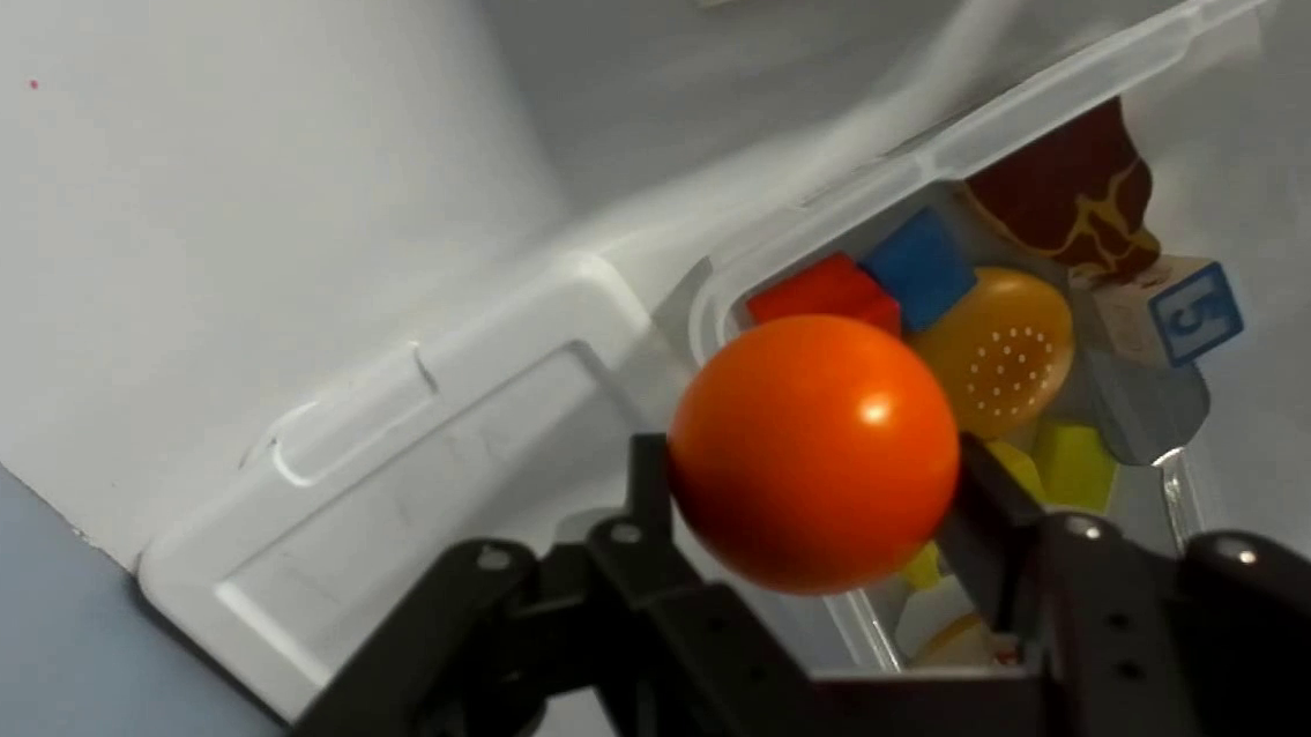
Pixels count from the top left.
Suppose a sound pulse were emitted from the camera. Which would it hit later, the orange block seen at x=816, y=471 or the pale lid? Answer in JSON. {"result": "the pale lid"}
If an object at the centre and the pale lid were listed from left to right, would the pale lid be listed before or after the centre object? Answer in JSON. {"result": "before"}
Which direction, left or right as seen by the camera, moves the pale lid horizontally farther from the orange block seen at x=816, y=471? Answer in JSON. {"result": "left"}
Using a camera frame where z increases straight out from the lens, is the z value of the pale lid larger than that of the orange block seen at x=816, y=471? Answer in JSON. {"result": "yes"}
